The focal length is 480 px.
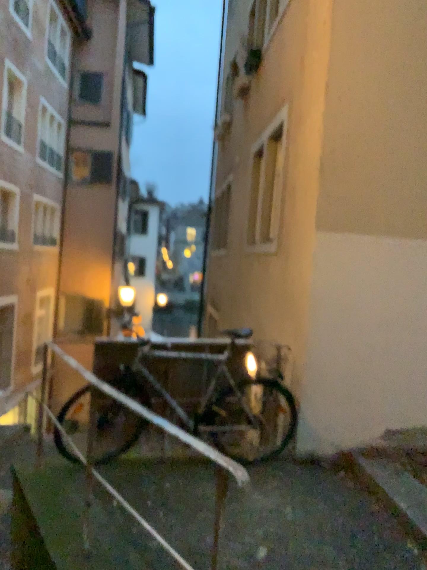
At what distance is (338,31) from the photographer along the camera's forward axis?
12.4ft

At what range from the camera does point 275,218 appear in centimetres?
486

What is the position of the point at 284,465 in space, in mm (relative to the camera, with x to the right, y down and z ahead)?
(554, 1434, 3689)

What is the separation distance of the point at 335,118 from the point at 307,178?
20.5 inches

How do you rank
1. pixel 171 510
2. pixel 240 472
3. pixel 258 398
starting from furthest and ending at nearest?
pixel 258 398
pixel 171 510
pixel 240 472

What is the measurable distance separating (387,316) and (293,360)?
32.9 inches

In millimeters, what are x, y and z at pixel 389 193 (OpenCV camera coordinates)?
(1411, -679, 3832)

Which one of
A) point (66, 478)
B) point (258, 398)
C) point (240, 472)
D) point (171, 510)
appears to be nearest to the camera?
point (240, 472)

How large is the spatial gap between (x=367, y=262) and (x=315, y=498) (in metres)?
1.80

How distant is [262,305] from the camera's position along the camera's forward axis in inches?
191

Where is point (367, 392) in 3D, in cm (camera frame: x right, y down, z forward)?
(124, 91, 386)

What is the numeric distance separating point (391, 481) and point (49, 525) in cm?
228

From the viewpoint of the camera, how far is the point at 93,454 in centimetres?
349

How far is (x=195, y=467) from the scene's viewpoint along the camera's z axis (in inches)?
143

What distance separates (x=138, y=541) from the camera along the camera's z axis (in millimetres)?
2625

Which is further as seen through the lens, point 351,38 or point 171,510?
point 351,38

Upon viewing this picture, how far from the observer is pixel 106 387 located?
241 cm

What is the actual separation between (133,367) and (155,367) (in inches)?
7.8

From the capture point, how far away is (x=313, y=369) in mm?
3814

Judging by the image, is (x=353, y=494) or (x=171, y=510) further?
(x=353, y=494)

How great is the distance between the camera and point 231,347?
3846mm

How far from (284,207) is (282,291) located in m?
0.85

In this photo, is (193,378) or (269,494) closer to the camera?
(269,494)
